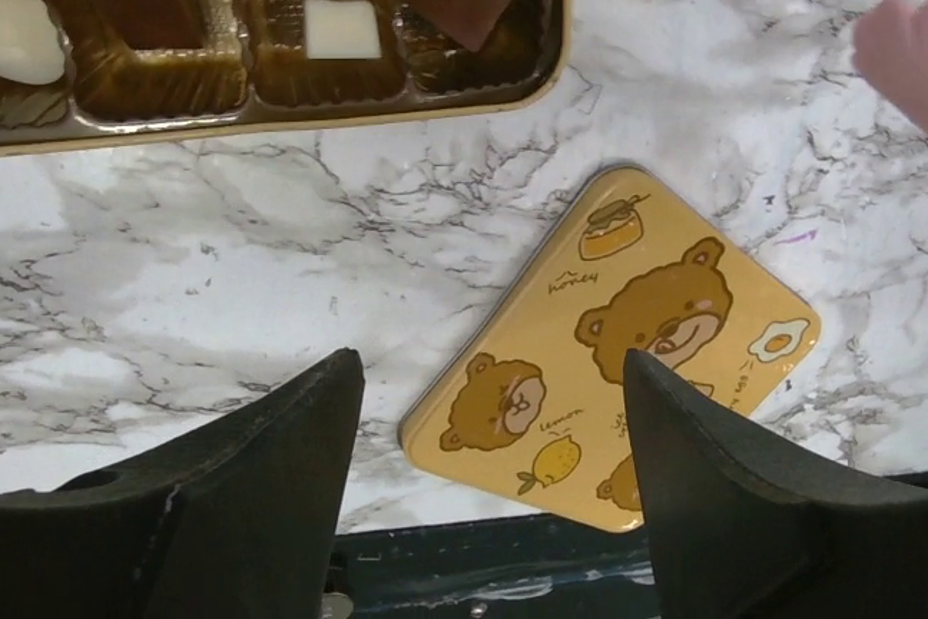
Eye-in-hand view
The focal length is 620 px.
If we cropped this photo down to only its left half, would the yellow lid still be in it? -> No.
To push the yellow lid off the farther of the photo's left and right edges, which side of it do I poke, left or right? -> Right.
